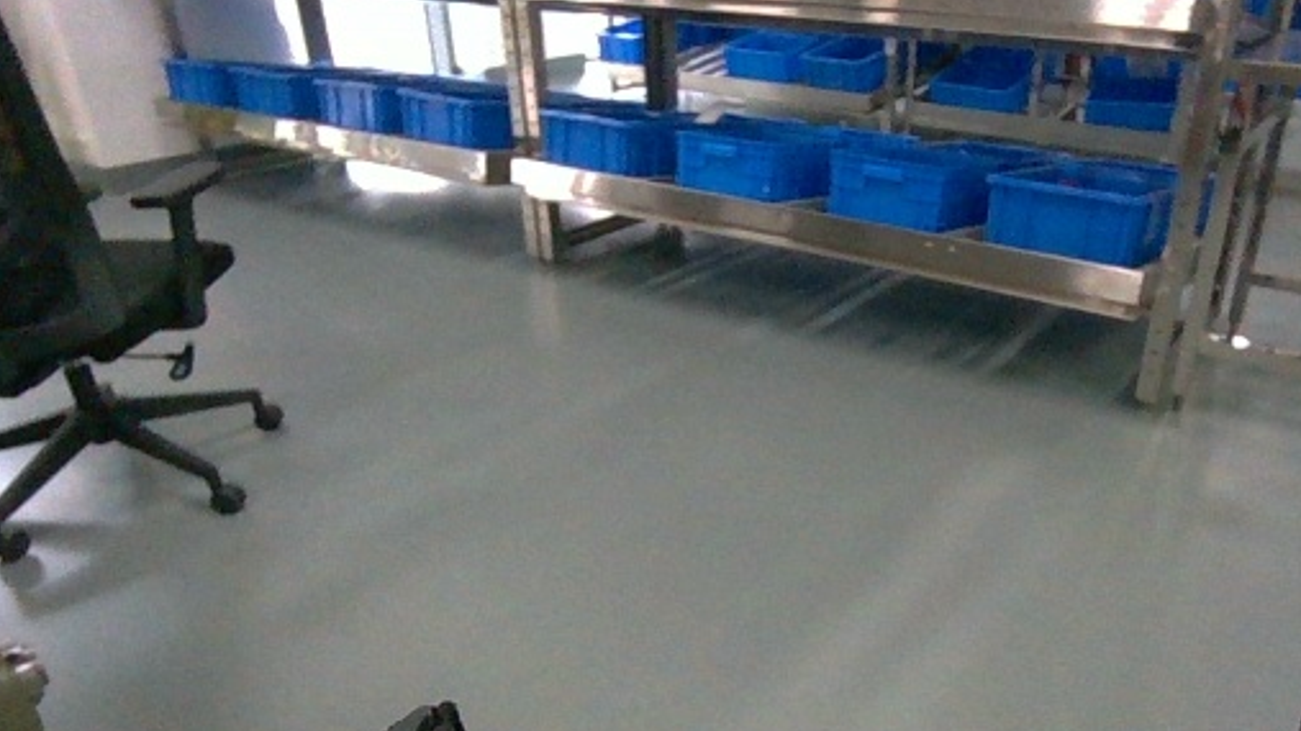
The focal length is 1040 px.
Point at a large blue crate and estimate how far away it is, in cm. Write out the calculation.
Location: (1096, 211)
Opposite edges: (991, 194), (1166, 223)
Size in the image = sqrt((1166 - 991)**2 + (223 - 194)**2) = 177 px
Physical size ~ 39.0 cm
Distance from the camera = focal length * physical size / size in the image = 1040 * 39.0 / 177 = 229.2 cm
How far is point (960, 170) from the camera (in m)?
2.447
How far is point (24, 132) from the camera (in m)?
1.594
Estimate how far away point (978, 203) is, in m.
2.563
